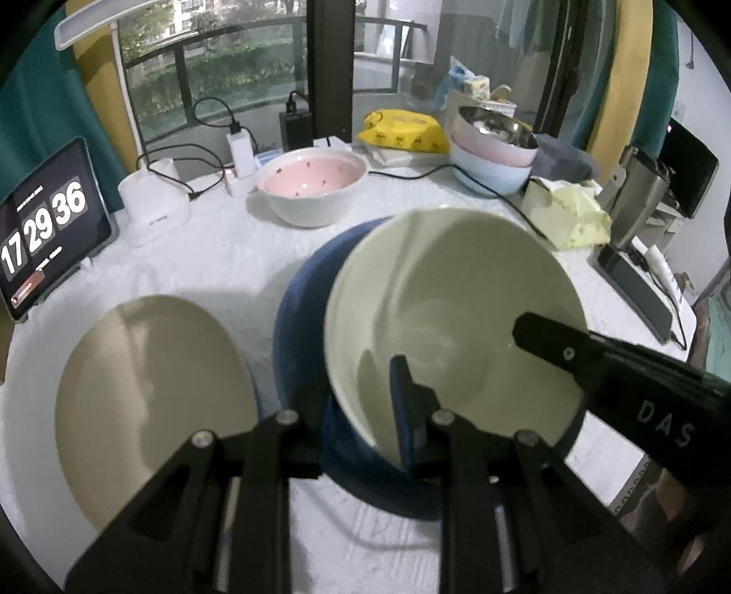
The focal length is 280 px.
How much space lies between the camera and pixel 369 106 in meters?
0.515

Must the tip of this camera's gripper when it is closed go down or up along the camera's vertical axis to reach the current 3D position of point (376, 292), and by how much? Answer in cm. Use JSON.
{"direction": "up", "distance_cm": 3.6}

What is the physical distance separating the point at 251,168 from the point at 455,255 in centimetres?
30.3

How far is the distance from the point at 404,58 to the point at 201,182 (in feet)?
1.597

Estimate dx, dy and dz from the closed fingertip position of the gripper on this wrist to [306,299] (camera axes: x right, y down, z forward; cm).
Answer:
(-2.8, -3.3, 0.5)

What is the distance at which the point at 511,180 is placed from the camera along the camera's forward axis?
0.982 ft

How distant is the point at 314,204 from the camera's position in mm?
249

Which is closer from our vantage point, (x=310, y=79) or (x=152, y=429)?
(x=152, y=429)

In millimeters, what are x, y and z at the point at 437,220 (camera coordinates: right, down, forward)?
(37, -37, 132)

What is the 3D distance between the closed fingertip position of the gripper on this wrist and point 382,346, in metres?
0.027

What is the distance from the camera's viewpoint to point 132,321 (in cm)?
17.6

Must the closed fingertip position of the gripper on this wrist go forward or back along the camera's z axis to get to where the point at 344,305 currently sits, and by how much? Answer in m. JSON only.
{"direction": "back", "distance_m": 0.020}

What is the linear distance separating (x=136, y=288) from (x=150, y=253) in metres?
0.057

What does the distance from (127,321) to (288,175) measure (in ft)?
0.792

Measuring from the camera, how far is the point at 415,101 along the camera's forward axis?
54.7 centimetres

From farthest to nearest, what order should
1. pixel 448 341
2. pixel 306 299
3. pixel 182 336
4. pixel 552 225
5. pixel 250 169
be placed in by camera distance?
pixel 250 169, pixel 552 225, pixel 182 336, pixel 448 341, pixel 306 299

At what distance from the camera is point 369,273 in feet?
0.414

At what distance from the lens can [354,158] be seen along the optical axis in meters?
0.297

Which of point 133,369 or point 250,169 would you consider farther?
point 250,169

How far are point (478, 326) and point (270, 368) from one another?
0.486 ft

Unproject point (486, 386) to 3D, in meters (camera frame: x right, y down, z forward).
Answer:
(0.073, 0.054, 0.148)

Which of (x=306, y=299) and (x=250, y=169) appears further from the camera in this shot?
(x=250, y=169)

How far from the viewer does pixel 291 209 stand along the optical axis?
0.835ft

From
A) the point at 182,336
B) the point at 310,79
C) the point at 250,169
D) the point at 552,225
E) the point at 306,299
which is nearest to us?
the point at 306,299

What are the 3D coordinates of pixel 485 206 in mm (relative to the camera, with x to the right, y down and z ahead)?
(164, -119, 337)

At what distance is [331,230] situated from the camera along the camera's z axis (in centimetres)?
29.6

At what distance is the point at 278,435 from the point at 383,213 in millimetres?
289
